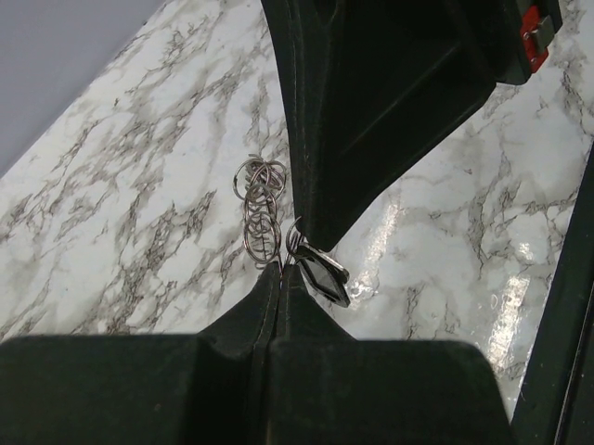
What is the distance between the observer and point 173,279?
415 millimetres

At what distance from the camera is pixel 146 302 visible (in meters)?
0.408

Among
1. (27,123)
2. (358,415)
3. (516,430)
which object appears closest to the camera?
(358,415)

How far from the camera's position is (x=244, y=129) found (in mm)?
495

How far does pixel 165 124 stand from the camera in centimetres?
52.6

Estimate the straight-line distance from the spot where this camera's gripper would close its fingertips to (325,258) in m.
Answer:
0.018

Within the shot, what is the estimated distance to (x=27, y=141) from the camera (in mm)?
555

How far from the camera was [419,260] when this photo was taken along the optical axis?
37.6cm

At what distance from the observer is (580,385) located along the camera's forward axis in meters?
0.308

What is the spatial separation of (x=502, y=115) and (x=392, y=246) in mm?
219

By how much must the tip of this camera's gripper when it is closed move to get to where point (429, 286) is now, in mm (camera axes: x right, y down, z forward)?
(136, 41, 214)

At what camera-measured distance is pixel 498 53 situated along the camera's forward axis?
10.5cm

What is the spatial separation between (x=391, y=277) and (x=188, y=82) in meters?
0.422

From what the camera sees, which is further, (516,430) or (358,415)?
(516,430)

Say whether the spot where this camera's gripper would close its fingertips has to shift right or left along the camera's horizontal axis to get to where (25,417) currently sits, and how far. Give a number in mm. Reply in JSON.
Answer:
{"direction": "left", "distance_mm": 16}

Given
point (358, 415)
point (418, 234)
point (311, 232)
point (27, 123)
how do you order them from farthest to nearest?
point (27, 123) > point (418, 234) > point (311, 232) > point (358, 415)

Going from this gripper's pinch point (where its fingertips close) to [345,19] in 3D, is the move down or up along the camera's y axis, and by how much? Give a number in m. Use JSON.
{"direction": "up", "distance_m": 0.070}

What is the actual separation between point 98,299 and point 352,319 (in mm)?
292

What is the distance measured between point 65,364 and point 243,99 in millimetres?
529

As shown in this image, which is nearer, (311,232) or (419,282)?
(311,232)

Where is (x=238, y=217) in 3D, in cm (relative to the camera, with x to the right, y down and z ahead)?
(-7.2, -1.1, 43.6)

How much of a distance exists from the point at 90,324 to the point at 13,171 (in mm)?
300

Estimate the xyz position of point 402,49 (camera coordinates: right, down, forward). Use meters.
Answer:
(0.031, -0.053, 0.108)

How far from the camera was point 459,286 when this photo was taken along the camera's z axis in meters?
0.358

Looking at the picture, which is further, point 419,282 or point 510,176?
point 510,176

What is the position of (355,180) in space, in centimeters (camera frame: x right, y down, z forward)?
(1.9, -1.6, 12.4)

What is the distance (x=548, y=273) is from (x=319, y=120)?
1.138ft
